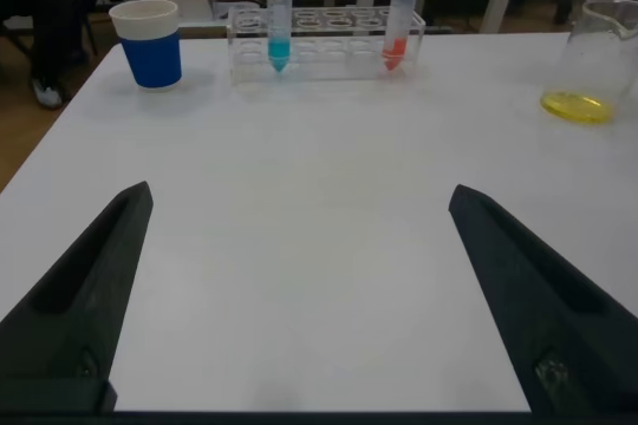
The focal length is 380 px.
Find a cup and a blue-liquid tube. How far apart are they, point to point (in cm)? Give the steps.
Cup: at (161, 71), depth: about 46.0 cm
Blue-liquid tube: at (281, 41), depth: about 46.5 cm
Difference across the image: about 15.0 cm
Depth difference = 46.5 - 46.0 = 0.5 cm
Total distance = sqrt(difference across the image^2 + depth difference^2) = sqrt(15.0^2 + 0.5^2) = 15.0 cm
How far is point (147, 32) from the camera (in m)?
0.421
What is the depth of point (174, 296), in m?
0.263
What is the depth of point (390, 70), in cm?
49.9
